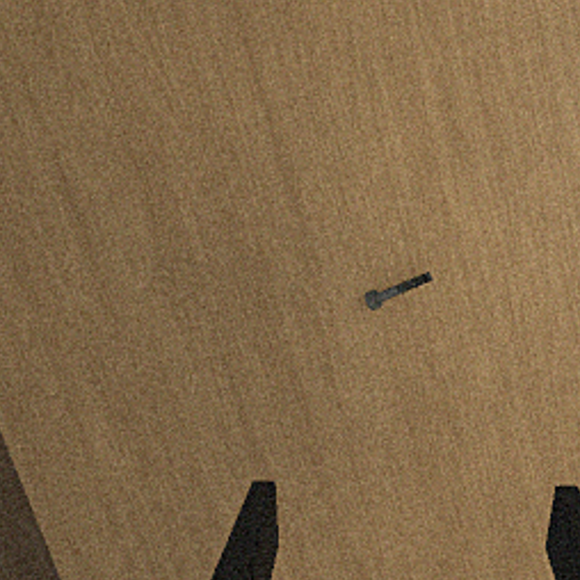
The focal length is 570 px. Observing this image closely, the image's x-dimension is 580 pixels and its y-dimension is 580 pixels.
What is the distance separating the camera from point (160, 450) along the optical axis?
429 mm

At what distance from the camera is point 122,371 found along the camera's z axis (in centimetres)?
42.4

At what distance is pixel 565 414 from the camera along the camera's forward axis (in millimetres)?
302

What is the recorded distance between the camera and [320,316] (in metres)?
0.351

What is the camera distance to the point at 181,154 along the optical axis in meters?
0.364

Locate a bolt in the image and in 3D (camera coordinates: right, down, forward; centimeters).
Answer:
[396,291], at (6.3, 0.1, 31.8)

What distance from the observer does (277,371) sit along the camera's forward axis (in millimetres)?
373
